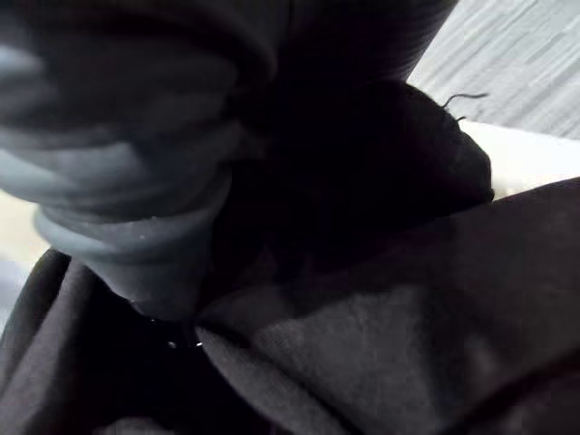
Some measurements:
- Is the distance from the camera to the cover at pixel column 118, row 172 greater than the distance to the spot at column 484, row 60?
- no
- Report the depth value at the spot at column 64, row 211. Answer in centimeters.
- 5.5 cm
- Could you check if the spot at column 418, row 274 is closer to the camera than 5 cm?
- no
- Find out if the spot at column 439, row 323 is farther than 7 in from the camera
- no
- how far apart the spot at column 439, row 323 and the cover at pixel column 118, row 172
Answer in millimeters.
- 81 mm
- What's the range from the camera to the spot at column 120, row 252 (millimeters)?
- 61 mm
